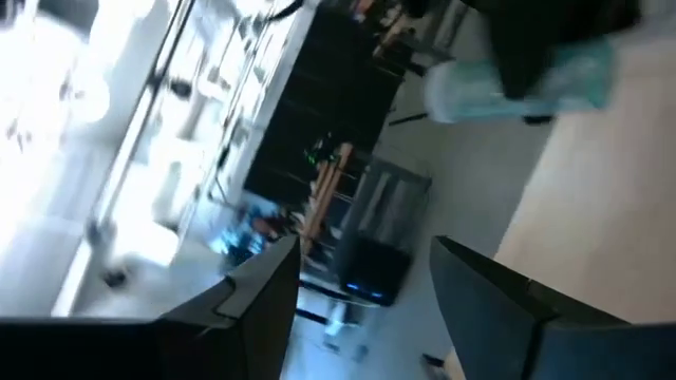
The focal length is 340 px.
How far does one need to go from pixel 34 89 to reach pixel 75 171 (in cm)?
73.0

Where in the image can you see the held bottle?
[471, 93]

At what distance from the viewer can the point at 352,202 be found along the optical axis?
3.018 meters

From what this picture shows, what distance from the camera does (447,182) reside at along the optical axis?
2930 millimetres

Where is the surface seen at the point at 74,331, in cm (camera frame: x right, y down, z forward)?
(-2.7, 1.4, 3.4)

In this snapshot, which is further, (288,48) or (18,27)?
(288,48)

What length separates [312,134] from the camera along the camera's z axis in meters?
3.591

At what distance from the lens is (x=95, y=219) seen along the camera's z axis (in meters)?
3.125

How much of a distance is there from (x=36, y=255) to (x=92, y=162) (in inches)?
36.44

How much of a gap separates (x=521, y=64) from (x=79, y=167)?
368.4 centimetres

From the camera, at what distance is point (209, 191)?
3.526 metres

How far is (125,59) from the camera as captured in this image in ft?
9.641

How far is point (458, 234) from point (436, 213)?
0.479 m

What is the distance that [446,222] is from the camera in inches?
104.99

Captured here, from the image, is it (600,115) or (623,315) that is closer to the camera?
(623,315)

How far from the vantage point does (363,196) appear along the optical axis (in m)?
2.993

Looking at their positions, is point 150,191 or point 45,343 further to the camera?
point 150,191

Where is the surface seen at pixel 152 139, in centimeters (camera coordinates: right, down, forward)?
(-186.1, -52.7, 337.3)
